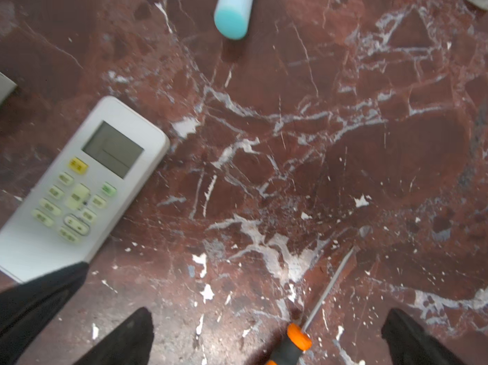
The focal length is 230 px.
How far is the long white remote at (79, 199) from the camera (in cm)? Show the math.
True span ≈ 6.0 cm
Edges: (44, 173), (114, 226)
Apparent span = √((114 - 44)² + (226 - 173)²) = 88 px
Distance = focal length × true span / apparent span = 230 × 6.0 / 88 = 15.7 cm
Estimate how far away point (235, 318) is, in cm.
18.0
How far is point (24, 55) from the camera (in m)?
0.186
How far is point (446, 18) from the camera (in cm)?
22.4
